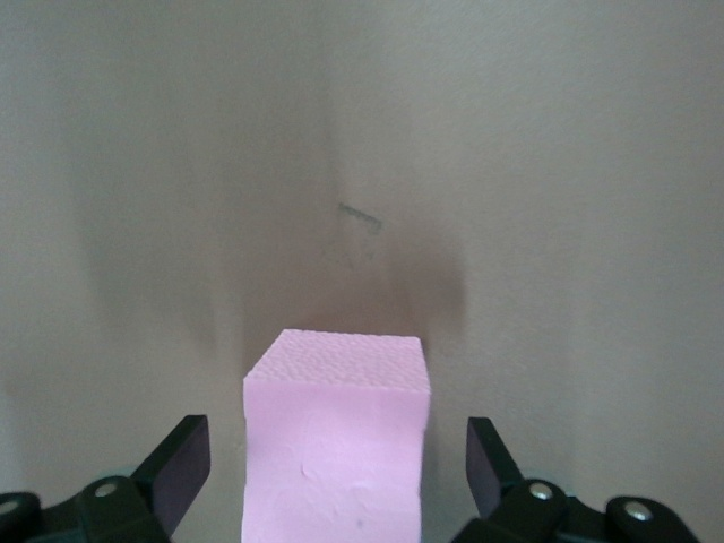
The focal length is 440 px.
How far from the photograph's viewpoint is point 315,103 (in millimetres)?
181

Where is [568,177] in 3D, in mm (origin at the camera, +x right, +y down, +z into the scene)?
(83, -41, 180)

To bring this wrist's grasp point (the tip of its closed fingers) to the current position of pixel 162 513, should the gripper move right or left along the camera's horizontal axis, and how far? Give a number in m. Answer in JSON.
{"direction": "left", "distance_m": 0.044}

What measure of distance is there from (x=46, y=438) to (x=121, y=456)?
37 mm

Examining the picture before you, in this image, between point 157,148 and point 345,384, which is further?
point 157,148

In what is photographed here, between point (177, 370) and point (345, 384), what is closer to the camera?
point (345, 384)

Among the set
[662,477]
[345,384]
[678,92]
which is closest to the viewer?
[345,384]

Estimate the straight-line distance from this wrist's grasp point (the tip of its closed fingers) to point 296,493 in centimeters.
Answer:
2.9

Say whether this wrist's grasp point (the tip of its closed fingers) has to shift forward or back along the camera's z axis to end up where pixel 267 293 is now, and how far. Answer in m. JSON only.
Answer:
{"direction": "forward", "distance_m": 0.029}

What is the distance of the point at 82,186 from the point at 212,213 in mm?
59

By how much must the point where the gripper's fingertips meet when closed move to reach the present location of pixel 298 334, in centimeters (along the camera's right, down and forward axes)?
(-1.8, -3.8, 2.3)

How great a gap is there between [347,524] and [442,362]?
0.079 metres

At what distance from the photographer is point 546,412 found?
19.4cm

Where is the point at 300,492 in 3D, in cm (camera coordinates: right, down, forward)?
(-2.1, 6.9, 13.9)

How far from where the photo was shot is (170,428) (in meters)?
0.205

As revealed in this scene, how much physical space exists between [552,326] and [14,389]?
0.250 meters

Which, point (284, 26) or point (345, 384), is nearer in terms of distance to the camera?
point (345, 384)

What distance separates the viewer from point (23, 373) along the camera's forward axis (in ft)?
0.672

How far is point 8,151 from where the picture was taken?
0.626ft

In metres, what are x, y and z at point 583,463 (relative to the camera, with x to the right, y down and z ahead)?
(0.098, 0.084, 0.196)

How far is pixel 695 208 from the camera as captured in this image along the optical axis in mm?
179

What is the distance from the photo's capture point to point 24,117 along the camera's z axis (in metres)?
0.188

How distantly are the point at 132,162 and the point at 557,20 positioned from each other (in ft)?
0.605

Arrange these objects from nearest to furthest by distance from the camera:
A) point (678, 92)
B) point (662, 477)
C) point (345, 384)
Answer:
1. point (345, 384)
2. point (678, 92)
3. point (662, 477)

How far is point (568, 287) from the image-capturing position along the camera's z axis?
18.6 cm

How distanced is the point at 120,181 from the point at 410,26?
0.139m

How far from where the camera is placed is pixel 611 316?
0.187 m
